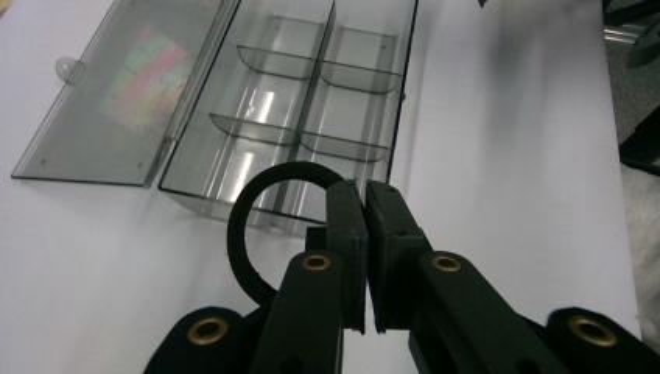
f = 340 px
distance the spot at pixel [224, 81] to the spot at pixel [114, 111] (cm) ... 8.8
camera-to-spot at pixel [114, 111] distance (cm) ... 24.9
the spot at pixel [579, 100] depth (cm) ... 25.9
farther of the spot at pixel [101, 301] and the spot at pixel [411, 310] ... spot at pixel [101, 301]
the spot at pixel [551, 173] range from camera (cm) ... 23.7
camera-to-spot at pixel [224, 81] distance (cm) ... 23.9
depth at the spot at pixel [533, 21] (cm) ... 28.6
